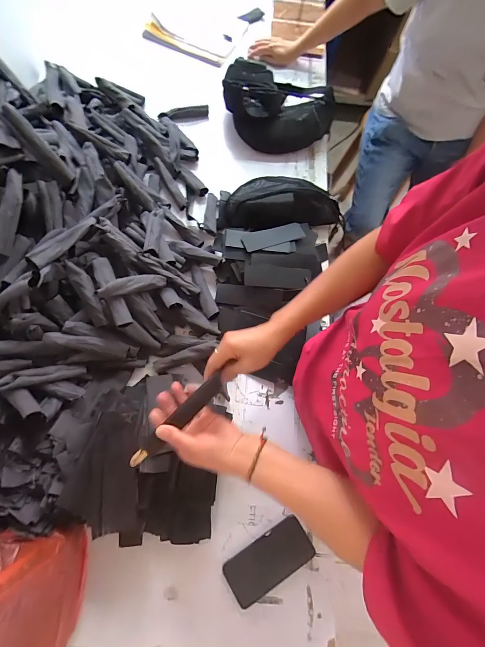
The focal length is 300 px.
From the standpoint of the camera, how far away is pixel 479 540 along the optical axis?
0.21 m

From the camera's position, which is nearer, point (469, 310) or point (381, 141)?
point (469, 310)

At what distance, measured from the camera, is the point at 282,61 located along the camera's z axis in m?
0.95

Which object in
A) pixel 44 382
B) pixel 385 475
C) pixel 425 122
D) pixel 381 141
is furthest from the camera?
pixel 381 141

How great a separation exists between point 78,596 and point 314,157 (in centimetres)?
112.9

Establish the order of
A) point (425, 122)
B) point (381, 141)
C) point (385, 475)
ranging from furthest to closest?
point (381, 141) > point (425, 122) > point (385, 475)

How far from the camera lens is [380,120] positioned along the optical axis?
3.178 ft

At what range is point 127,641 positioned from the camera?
21.31 inches

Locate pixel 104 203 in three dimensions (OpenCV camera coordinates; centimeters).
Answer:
(-30.3, -26.6, 64.8)

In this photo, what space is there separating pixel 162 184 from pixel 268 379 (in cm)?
58.9

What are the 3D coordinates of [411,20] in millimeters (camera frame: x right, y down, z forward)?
(454, -818, 807)

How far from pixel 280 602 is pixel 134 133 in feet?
3.60

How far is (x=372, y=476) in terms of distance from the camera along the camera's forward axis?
0.982 feet

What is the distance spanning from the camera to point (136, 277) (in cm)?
61.4

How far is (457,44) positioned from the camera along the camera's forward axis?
77.0 centimetres

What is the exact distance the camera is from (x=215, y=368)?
479 millimetres

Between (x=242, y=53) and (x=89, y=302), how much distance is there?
124.5 centimetres

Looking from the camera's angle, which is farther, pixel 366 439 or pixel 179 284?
pixel 179 284

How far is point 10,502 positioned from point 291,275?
65.8 cm

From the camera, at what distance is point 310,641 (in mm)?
568

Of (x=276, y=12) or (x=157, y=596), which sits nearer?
(x=157, y=596)

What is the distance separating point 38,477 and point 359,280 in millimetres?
605

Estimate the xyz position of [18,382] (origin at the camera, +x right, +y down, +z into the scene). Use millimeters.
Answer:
(-392, 101, 520)
